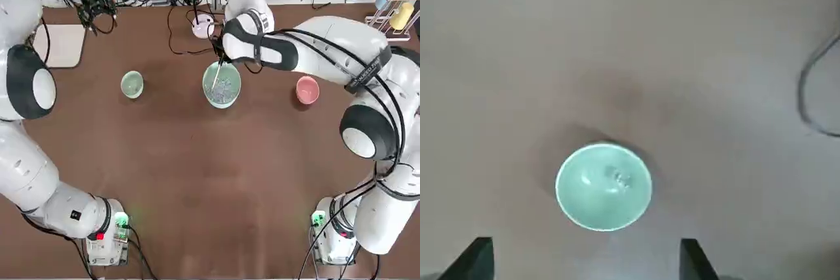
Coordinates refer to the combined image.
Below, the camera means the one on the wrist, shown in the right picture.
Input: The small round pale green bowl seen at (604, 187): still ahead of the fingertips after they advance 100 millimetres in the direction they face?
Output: yes
